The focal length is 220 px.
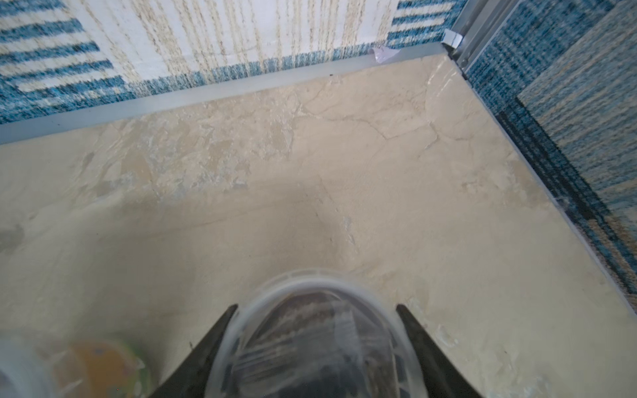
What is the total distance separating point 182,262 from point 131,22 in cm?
16.7

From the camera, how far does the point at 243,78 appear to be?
21.9cm

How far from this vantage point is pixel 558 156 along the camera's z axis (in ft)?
0.732

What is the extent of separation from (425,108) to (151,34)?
234 mm

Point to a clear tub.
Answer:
[312,344]

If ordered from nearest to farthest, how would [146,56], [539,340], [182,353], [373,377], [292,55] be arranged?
[373,377], [182,353], [539,340], [146,56], [292,55]

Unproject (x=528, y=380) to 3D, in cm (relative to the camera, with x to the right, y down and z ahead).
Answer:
(12.7, 10.2, 13.3)

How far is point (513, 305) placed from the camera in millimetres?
148

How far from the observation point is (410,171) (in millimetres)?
178

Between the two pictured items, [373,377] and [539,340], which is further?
[539,340]

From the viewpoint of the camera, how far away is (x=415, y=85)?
0.213m

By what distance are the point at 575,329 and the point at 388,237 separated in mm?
131

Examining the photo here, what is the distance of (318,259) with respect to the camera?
0.147 m

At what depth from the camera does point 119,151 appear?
163 millimetres

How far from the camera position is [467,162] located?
18.6cm

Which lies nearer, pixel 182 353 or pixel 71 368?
pixel 71 368

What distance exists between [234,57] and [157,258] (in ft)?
0.568

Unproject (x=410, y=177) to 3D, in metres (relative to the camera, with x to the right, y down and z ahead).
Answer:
(0.075, -0.014, 0.175)
